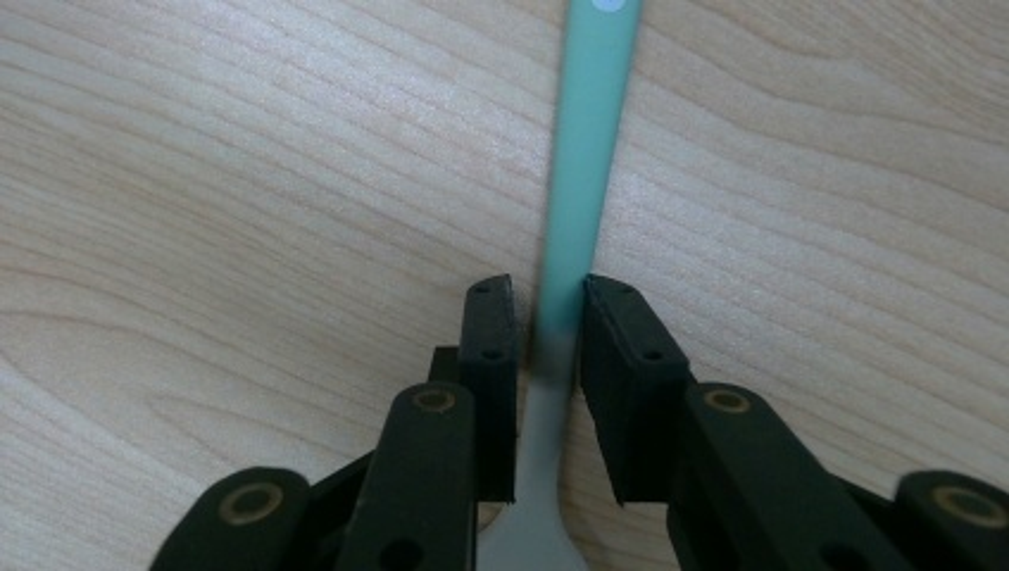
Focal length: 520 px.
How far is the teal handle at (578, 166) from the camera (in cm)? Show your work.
Actual size ≈ 1.1 cm
Opposite edges: (554, 162), (608, 171)
Size in the image = √((608 - 554)² + (171 - 162)²) = 55 px
Distance = focal length × actual size / size in the image = 520 × 1.1 / 55 = 10.4 cm
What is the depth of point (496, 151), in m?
0.108
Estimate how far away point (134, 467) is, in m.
0.111
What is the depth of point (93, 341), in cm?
10.9
